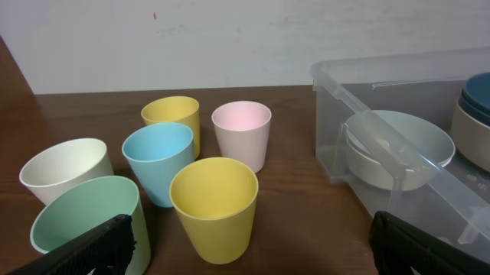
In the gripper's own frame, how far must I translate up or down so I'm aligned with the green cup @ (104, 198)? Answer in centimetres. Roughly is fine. 8 centimetres down.
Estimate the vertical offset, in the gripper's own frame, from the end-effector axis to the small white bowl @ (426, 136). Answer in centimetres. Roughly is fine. 6 centimetres down.
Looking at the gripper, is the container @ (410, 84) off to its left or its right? Right.
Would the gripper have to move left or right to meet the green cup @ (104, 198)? Left.
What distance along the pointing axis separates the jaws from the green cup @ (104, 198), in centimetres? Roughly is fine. Roughly 11 centimetres.
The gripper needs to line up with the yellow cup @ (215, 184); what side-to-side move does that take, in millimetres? 31 millimetres to the left.
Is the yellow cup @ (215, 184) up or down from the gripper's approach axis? Down.
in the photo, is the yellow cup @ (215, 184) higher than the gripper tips Yes.
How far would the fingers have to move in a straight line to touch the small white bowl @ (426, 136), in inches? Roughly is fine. Roughly 12 inches.
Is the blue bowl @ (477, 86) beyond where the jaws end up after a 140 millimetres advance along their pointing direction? Yes.
